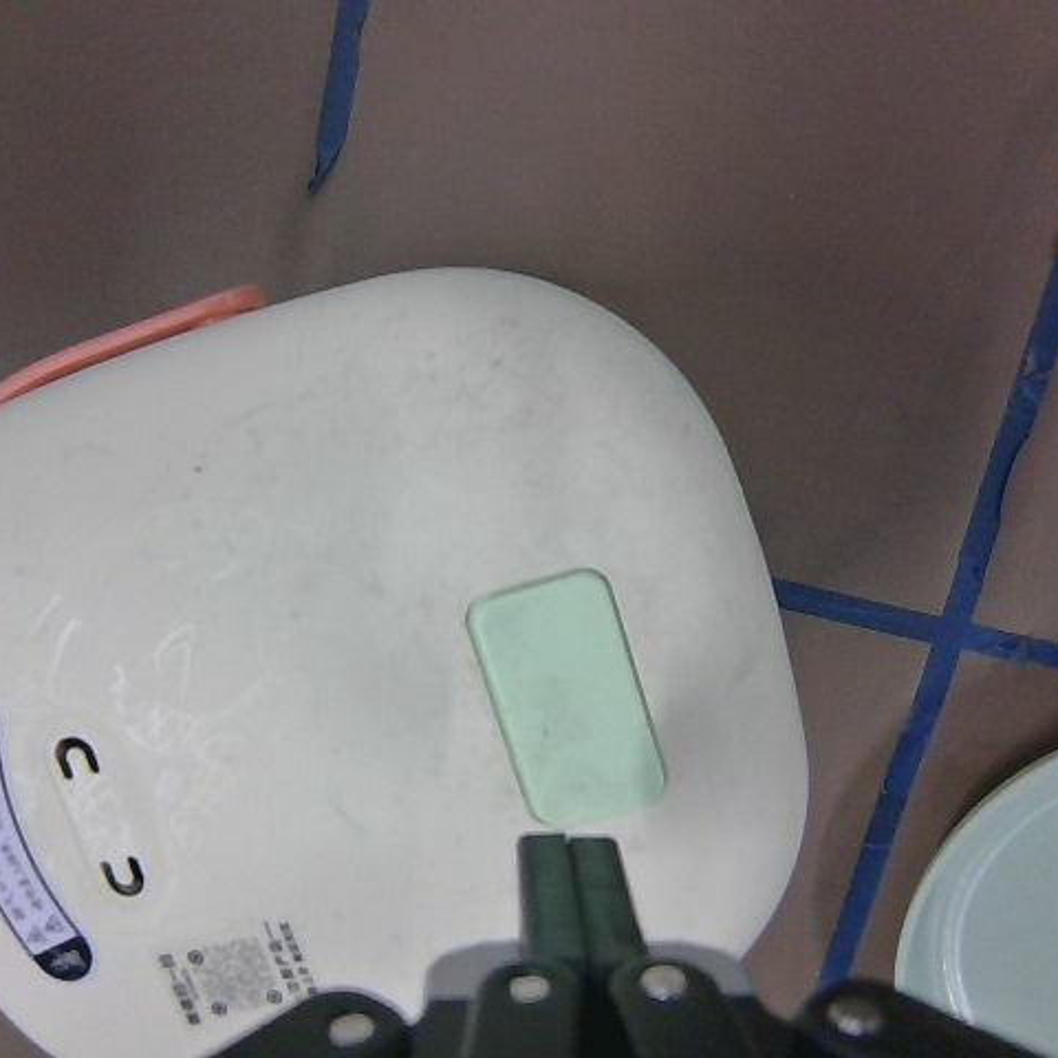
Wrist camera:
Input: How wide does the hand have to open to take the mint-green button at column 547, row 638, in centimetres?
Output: Close to 2.6 centimetres.
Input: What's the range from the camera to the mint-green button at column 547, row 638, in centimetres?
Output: The mint-green button at column 547, row 638 sits about 17.9 centimetres away.
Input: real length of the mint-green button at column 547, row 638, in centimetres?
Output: About 4.6 centimetres, I think.
